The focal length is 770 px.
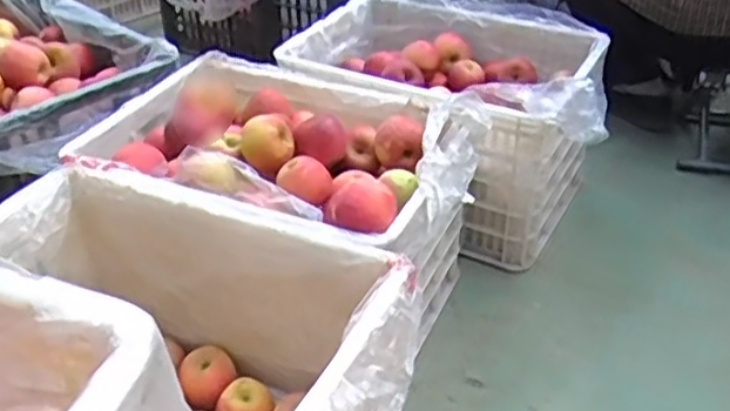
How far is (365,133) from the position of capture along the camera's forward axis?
1.097m

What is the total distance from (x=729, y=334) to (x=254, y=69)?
843 mm

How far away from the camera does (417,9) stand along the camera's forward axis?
57.83 inches

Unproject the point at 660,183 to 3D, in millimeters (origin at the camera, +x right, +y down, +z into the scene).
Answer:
(573, -42, 1495)

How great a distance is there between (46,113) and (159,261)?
0.325m

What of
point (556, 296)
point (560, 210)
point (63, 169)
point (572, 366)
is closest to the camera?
point (63, 169)

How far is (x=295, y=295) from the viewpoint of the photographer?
0.910m

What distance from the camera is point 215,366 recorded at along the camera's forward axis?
99.3cm

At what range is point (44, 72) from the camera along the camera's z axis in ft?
4.092

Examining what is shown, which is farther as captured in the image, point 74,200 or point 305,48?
point 305,48

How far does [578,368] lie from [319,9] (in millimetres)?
935

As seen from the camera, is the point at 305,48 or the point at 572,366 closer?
the point at 572,366

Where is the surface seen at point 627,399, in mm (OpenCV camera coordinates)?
(353, 261, 1037)

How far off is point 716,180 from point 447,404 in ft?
2.612

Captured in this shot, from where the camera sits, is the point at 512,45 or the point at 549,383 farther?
the point at 512,45

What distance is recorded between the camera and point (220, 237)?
92.4 centimetres

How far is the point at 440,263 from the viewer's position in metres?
1.135

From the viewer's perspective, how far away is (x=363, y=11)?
4.860ft

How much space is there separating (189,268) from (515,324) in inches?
19.71

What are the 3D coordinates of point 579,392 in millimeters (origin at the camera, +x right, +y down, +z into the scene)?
(287, 251, 1032)

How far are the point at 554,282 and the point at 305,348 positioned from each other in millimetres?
489

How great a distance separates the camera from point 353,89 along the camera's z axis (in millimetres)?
1191

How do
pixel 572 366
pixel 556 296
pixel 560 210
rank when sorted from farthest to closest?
pixel 560 210
pixel 556 296
pixel 572 366
